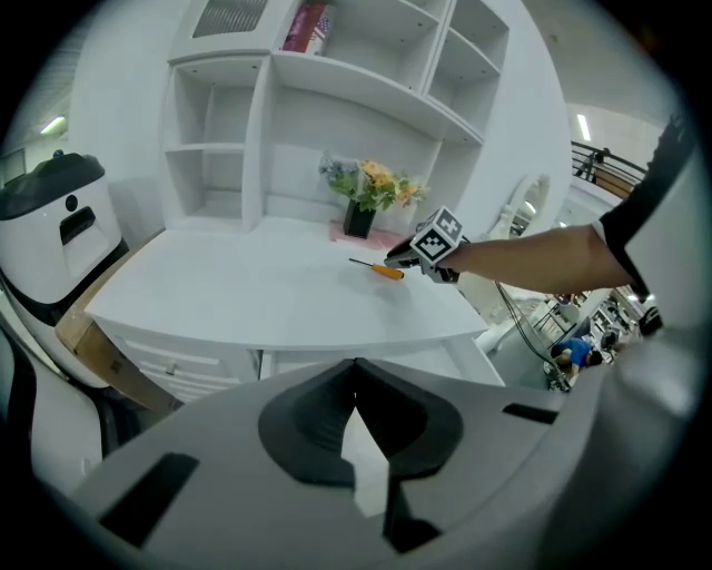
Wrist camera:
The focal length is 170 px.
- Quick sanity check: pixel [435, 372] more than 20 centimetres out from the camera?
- yes
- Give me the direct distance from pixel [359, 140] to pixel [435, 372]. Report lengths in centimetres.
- ~85.2 centimetres
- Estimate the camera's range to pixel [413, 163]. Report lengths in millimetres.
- Approximately 644 millimetres.
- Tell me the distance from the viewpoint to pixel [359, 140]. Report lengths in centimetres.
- Around 55.2 centimetres.
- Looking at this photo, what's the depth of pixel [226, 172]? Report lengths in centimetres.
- It's 49.3 centimetres away.
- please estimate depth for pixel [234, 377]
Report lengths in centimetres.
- 29.6 centimetres or so.
